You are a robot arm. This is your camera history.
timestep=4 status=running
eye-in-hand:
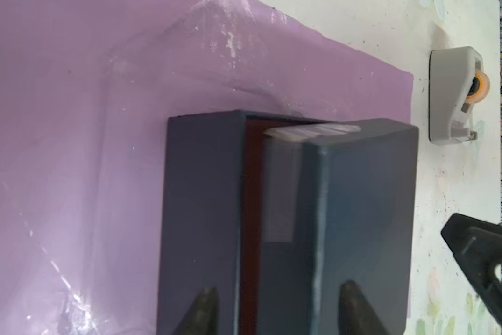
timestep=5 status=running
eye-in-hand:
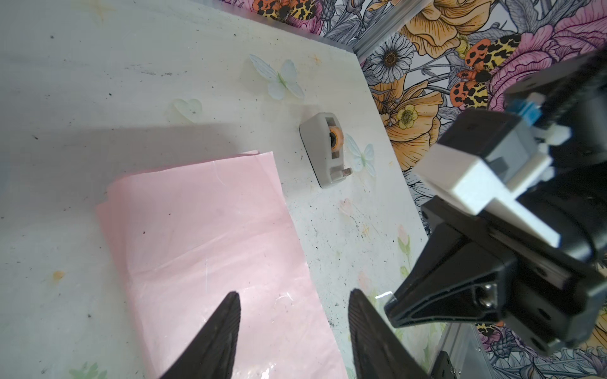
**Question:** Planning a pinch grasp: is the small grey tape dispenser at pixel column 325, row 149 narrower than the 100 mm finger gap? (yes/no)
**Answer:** Yes.

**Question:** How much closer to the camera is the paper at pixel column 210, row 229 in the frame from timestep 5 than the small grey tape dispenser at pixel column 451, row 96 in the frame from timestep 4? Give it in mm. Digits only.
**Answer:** 229

